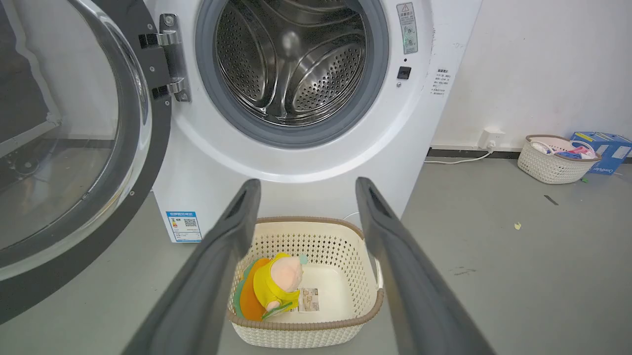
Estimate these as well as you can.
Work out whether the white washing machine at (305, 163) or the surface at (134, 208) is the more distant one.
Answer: The white washing machine at (305, 163) is further.
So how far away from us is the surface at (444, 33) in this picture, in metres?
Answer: Estimated at 0.398 metres.
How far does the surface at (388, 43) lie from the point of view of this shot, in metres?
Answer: Maybe 0.424 metres.
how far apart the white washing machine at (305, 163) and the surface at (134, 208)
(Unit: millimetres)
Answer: Best guess: 324 millimetres.
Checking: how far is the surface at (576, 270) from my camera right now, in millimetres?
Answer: Roughly 673 millimetres from the viewpoint.
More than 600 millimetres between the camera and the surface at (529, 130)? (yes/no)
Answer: yes
